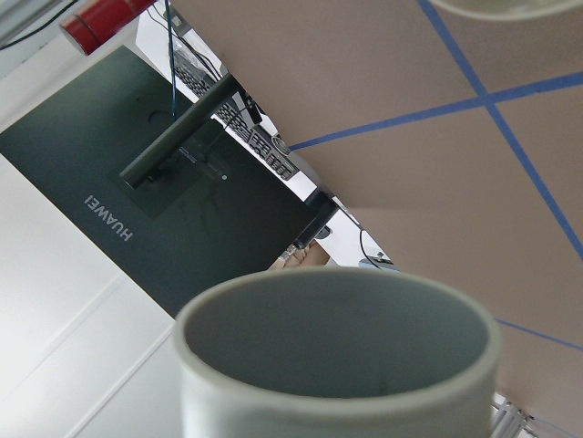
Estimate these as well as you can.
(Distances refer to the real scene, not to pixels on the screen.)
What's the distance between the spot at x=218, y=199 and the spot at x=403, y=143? approx. 40.4 centimeters
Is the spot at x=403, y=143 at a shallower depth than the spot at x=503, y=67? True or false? false
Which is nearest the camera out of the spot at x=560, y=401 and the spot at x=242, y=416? the spot at x=242, y=416
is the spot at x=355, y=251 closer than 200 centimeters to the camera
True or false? true
